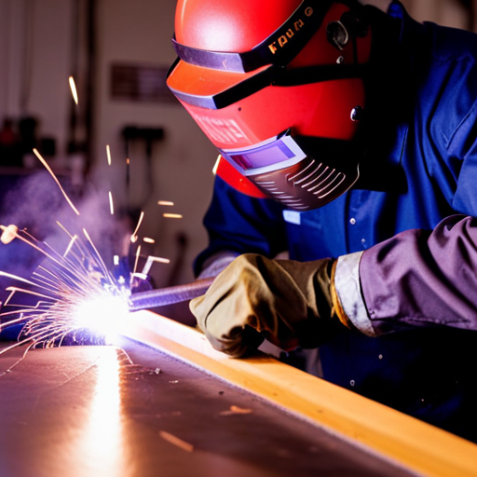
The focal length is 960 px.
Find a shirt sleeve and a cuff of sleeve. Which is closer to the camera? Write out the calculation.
Shirt sleeve: at (241, 225), depth: about 180.8 cm
Cuff of sleeve: at (352, 293), depth: about 134.0 cm
Depths: 134.0 < 180.8
Closer to the camera: cuff of sleeve
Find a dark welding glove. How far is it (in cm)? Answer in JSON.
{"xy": [270, 304], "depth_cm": 136.4}
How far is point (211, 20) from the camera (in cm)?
136.9
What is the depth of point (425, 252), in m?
1.314
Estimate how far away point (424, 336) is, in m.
1.544
